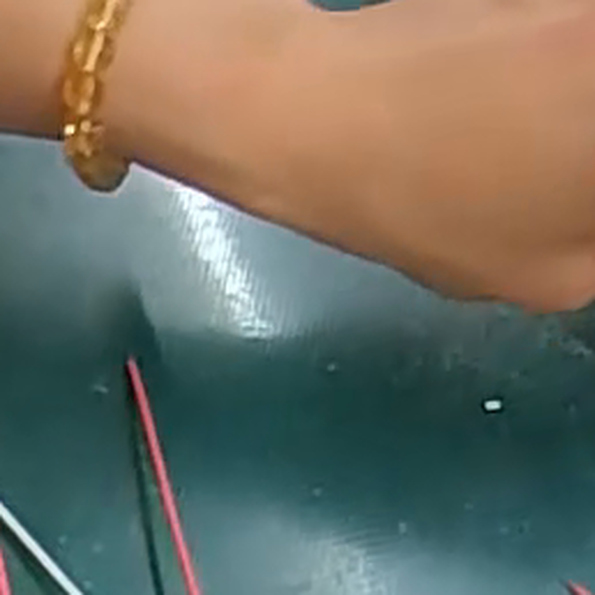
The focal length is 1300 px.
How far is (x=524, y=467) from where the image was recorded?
269mm

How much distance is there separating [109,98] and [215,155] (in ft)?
0.076

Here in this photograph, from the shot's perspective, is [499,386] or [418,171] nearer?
[418,171]

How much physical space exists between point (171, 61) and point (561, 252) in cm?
8.4

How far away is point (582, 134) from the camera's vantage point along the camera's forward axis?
232 millimetres

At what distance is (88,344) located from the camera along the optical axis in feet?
0.946

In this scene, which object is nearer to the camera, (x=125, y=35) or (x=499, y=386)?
(x=125, y=35)

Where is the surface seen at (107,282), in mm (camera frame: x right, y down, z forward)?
(-44, -4, 305)

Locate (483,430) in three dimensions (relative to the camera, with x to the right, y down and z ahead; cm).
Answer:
(3.9, 2.8, 27.5)

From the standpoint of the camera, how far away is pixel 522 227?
0.247m

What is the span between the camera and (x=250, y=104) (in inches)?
9.68

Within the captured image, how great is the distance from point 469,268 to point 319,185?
0.111 ft

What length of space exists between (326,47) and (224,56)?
20 mm

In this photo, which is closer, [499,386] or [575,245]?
[575,245]

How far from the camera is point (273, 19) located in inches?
9.74

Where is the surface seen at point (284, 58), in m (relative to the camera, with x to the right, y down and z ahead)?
(-0.002, -0.046, 0.245)

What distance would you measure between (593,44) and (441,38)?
0.097ft

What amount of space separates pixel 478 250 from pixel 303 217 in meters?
0.035

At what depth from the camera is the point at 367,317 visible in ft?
0.988

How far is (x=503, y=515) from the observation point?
0.260 metres

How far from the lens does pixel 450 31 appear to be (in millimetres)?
244
